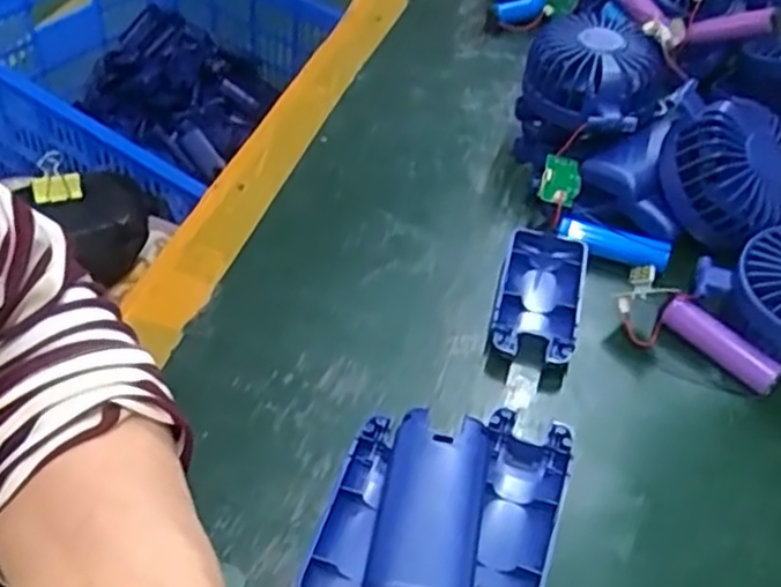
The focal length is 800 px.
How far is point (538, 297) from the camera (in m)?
0.43
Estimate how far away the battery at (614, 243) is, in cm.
46.6
